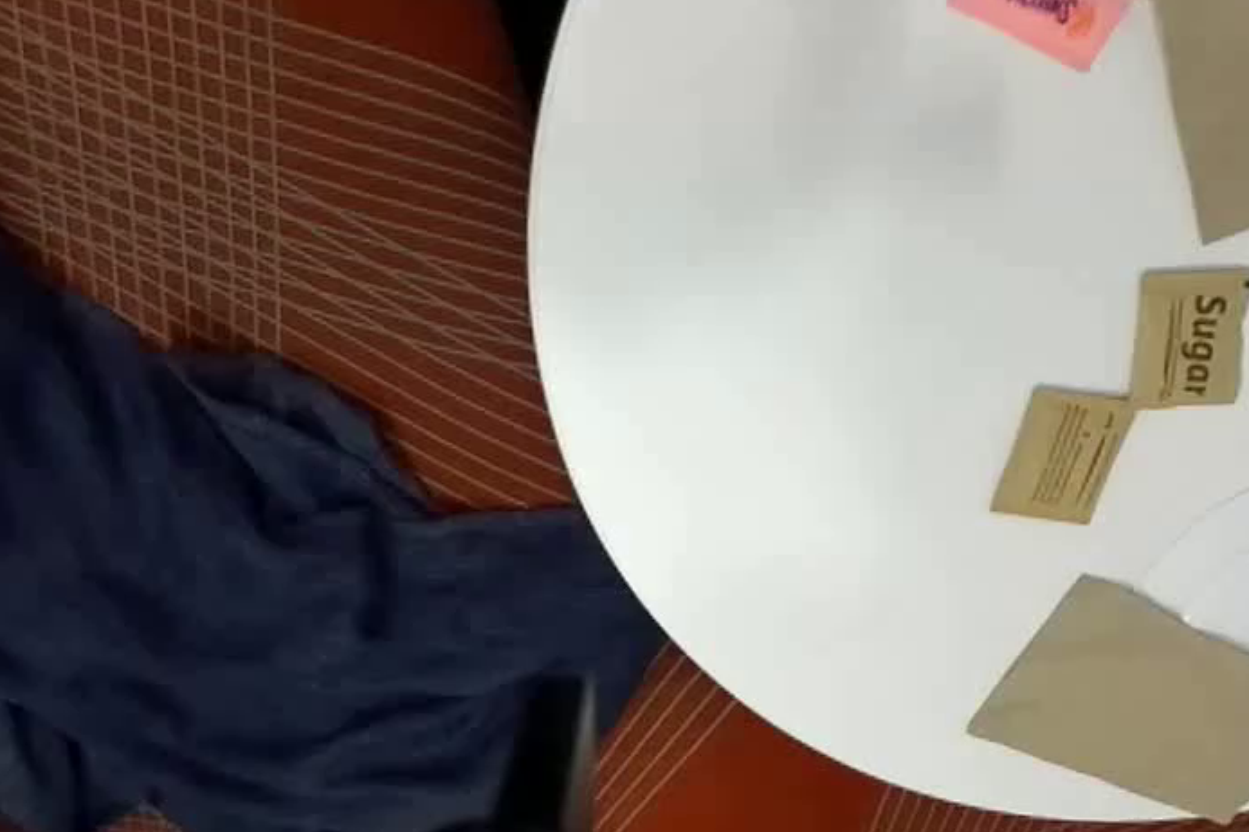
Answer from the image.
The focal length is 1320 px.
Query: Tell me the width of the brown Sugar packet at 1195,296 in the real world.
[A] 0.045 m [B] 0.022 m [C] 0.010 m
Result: [A]
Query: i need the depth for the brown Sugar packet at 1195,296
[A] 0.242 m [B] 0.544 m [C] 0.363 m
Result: [B]
